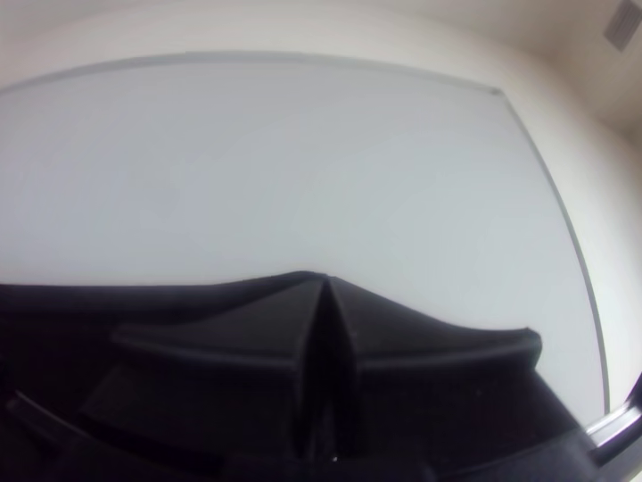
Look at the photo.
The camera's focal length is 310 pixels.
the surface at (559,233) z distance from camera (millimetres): 518
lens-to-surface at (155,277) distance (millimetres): 360
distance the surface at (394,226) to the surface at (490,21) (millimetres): 957
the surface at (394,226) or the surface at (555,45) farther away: surface at (555,45)
